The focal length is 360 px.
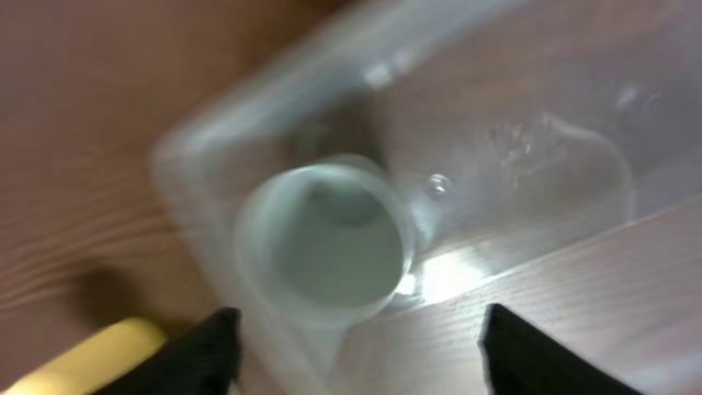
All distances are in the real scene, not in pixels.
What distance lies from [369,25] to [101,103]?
0.206 meters

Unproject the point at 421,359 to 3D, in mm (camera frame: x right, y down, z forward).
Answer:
(53, 127, 279)

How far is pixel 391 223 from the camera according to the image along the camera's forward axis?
0.824ft

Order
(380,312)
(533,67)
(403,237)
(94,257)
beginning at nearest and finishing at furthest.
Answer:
(533,67)
(403,237)
(380,312)
(94,257)

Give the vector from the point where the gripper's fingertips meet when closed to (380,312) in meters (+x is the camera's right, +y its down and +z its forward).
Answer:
(0.021, 0.054, 0.179)

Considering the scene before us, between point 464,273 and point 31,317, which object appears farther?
point 31,317

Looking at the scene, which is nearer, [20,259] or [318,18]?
[318,18]

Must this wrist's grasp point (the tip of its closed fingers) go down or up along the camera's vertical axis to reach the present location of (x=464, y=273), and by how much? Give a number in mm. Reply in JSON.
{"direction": "down", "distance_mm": 20}

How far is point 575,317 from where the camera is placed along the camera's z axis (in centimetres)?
25.1

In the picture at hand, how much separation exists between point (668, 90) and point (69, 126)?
0.411 m

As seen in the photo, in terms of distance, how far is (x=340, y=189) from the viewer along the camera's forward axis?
0.822 ft

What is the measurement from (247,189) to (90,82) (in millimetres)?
141

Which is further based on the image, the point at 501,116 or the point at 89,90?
the point at 89,90

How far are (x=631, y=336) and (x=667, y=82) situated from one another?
17.1 centimetres

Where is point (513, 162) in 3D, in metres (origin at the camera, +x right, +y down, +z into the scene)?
(0.104, -0.023, 0.231)

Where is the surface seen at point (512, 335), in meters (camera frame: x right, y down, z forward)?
(0.034, 0.029, 0.075)

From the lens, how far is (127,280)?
0.302 metres

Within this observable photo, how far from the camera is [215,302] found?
0.966 ft

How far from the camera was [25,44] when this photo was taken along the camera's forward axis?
0.857ft

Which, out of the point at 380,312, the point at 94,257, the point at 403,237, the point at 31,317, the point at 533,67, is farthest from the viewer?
the point at 31,317

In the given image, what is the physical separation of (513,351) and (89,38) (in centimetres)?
32.2

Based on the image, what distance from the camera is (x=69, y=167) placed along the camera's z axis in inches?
11.13

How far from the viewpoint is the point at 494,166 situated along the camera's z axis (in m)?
0.233

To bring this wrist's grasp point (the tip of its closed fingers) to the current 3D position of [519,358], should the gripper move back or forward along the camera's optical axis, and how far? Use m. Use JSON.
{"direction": "back", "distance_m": 0.025}

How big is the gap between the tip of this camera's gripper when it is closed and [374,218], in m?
0.158

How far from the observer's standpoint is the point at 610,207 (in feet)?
0.751

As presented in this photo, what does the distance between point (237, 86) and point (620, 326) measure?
0.316m
